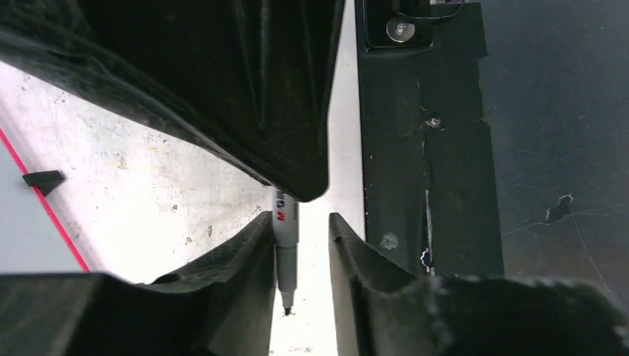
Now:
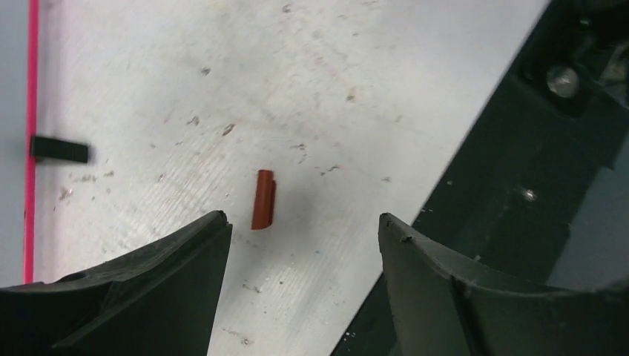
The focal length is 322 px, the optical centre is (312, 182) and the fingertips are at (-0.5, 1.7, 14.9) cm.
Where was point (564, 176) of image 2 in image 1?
[453, 88]
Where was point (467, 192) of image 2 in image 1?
[388, 154]
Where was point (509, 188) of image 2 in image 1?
[417, 127]
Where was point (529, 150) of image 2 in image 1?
[412, 91]
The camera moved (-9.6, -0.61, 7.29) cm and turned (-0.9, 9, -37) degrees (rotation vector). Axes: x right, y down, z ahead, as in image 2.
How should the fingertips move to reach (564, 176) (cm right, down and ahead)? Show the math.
In image 1: (453, 88)
Lens distortion: small
With the camera's turn undone = (453, 88) rotated by (0.9, -9, 37) degrees = (427, 171)
Shift in x = 427 - 564 = -137 px
Pixels from centre = 427 - 312 = 115 px
Depth = (focal length * move right - pixels from centre * move ahead) / shift = (322 * (-9.6) - 115 * 7.29) / (-137) = (-3091.2 - 838.35) / (-137) = -3929.55 / (-137) = 28.7 cm
Right of the camera ~ 22.8 cm
Down from the camera ~ -0.5 cm
Offset = (right, down, depth) - fingertips = (22.8, -0.5, 28.7) - (-0.5, 1.7, 14.9) = (23.3, -2.2, 13.8) cm
Between the fingers? no
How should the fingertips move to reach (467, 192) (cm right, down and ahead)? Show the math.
In image 1: (388, 154)
Lens distortion: small
With the camera's turn undone = (388, 154) rotated by (0.9, -9, 37) degrees = (342, 185)
Shift in x = 342 - 467 = -125 px
Pixels from centre = 342 - 312 = 30 px
Depth = (focal length * move right - pixels from centre * move ahead) / shift = (322 * (-9.6) - 30 * 7.29) / (-125) = (-3091.2 - 218.7) / (-125) = -3309.9 / (-125) = 26.5 cm
Right of the camera = (x - centre x) * depth / focal length = (467 - 312) * 26.5 / 322 = 12.8 cm
Down from the camera = (y - centre y) * depth / focal length = (192 - 182) * 26.5 / 322 = 0.8 cm
Offset = (right, down, depth) - fingertips = (12.8, 0.8, 26.5) - (-0.5, 1.7, 14.9) = (13.3, -0.9, 11.6) cm
Between the fingers? no
